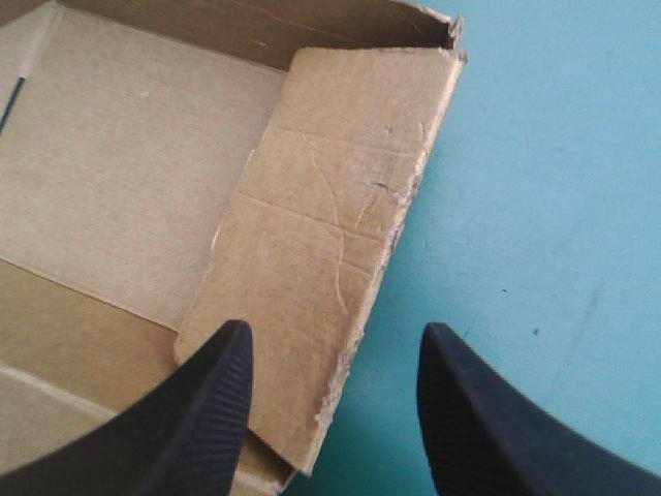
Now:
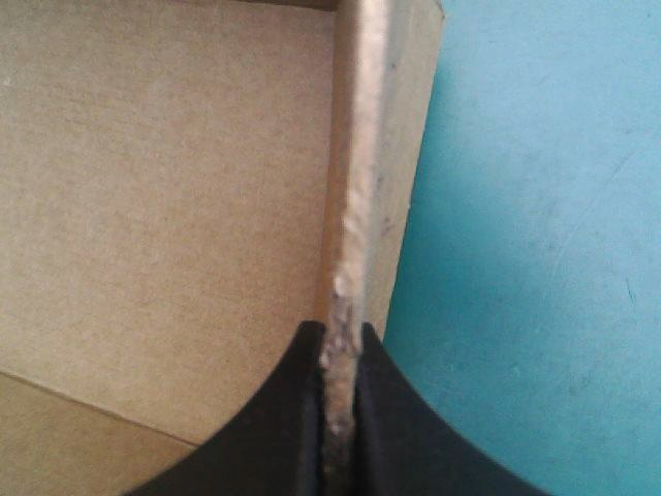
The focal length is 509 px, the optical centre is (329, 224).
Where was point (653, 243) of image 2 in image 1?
[443, 216]
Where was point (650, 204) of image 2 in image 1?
[444, 193]
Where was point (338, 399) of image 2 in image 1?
moved
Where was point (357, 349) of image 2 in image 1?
on the gripper
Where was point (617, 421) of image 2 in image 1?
[412, 319]
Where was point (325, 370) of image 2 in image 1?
on the gripper
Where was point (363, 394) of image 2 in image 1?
on the gripper
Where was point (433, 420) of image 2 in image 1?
on the gripper
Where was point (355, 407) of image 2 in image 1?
on the gripper
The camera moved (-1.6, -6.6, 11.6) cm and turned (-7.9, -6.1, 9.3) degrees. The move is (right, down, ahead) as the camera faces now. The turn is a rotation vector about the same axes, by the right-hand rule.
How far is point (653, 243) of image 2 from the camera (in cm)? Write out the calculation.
Same point in image 1: (443, 216)
Lens distortion: small
Without the rotation = (443, 216) rotated by (7.9, 6.1, -9.3) degrees = (495, 120)
Shift in x = 495 − 653 = -158 px
Pixels from centre = 495 − 329 = 166 px
Depth = (focal length × move right − pixels from centre × move ahead) / shift = (509 × (-1.6) − 166 × 11.6) / (-158) = (-814.4 − 1925.6) / (-158) = -2740 / (-158) = 17.3 cm
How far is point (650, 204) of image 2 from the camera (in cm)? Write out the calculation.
Same point in image 1: (444, 193)
Lens distortion: small
Without the rotation = (444, 193) rotated by (7.9, 6.1, -9.3) degrees = (493, 96)
Shift in x = 493 − 650 = -157 px
Pixels from centre = 493 − 329 = 164 px
Depth = (focal length × move right − pixels from centre × move ahead) / shift = (509 × (-1.6) − 164 × 11.6) / (-157) = (-814.4 − 1902.4) / (-157) = -2716.8 / (-157) = 17.3 cm
